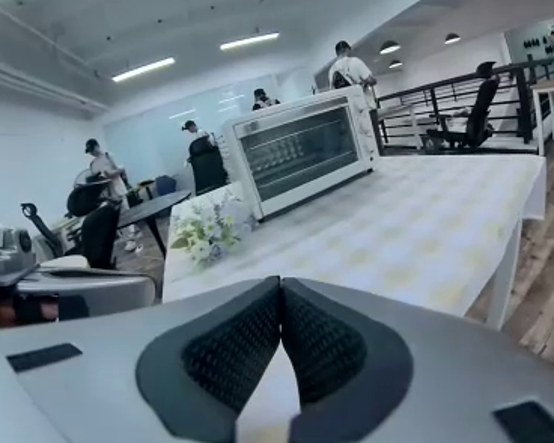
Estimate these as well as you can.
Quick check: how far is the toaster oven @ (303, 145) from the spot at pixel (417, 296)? 0.45 meters
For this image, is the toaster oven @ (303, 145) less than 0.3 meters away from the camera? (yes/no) No
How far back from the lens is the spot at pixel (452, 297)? 0.22 meters
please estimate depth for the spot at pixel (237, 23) 3.69 meters
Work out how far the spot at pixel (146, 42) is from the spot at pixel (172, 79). 0.97 meters
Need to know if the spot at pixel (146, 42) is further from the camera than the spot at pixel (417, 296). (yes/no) Yes
